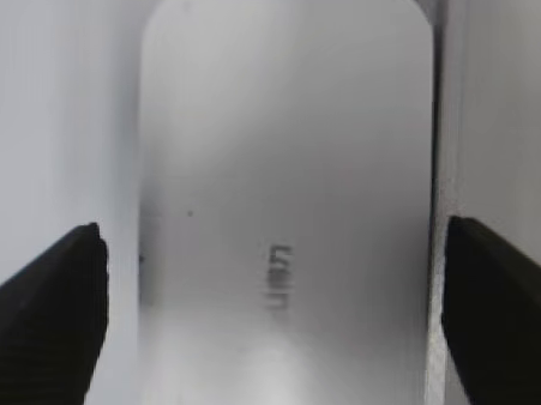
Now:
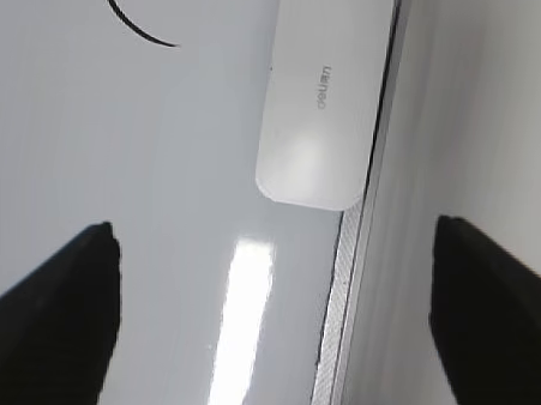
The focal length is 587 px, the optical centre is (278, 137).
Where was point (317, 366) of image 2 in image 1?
out of view
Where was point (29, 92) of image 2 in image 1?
out of view
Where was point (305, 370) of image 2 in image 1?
out of view
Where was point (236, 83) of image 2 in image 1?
hidden
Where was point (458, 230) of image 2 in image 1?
on the gripper
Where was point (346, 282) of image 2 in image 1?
out of view
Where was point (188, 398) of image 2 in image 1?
out of view
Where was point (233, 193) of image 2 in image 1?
out of view
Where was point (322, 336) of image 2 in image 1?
out of view
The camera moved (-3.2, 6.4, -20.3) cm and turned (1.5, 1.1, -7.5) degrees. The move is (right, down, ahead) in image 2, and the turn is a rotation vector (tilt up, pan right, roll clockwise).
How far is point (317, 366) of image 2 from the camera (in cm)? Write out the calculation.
In image 1: out of view, so can't triangulate
Depth ≈ 35.1 cm
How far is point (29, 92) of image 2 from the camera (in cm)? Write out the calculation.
In image 1: out of view, so can't triangulate
Depth ≈ 37.2 cm
